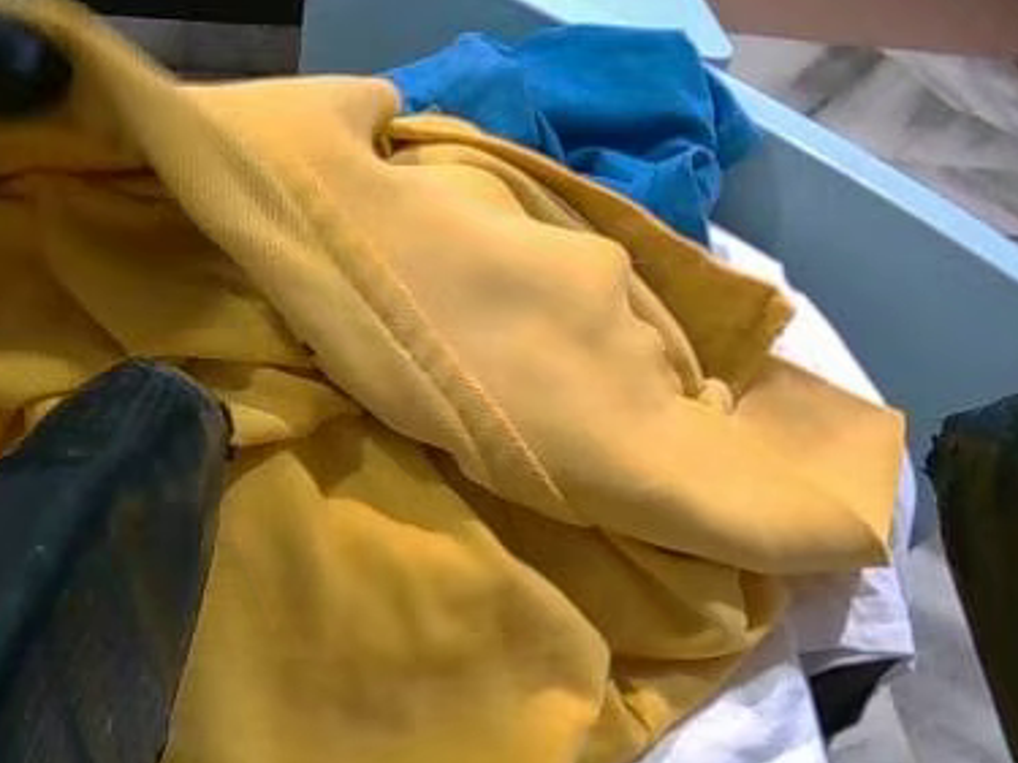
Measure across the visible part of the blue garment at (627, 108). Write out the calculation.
Real span ≈ 11.3 cm
Endpoints: (463, 35), (738, 159)
Apparent span = √((738 − 463)² + (159 − 35)²) = 302 px
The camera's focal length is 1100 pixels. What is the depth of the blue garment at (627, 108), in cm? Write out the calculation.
Depth = focal length × real span / apparent span = 1100 × 11.3 / 302 = 41.2 cm
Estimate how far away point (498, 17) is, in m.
0.444
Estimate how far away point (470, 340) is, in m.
0.233
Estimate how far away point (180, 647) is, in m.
0.091
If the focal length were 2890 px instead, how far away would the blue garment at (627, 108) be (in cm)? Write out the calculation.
Depth = focal length × real span / apparent span = 2890 × 11.3 / 302 = 108.1 cm
